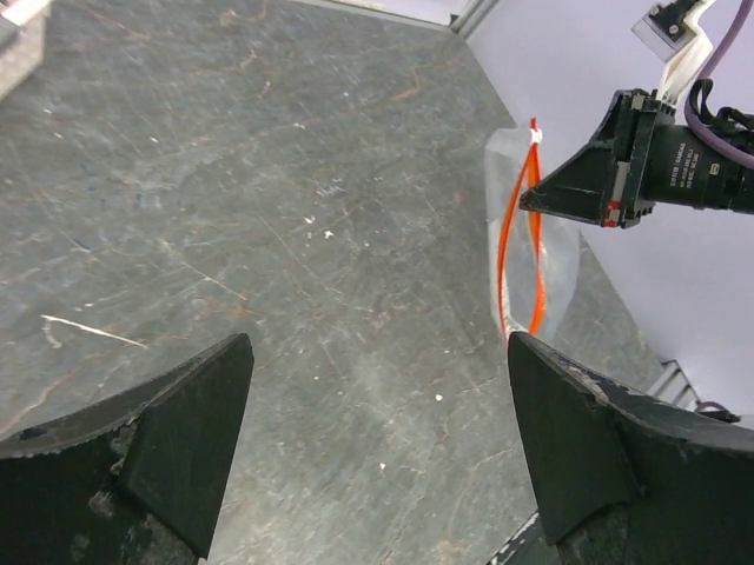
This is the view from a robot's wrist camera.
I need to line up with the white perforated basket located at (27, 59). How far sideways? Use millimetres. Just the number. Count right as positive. -278
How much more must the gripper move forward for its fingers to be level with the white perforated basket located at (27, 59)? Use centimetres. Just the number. 28.8
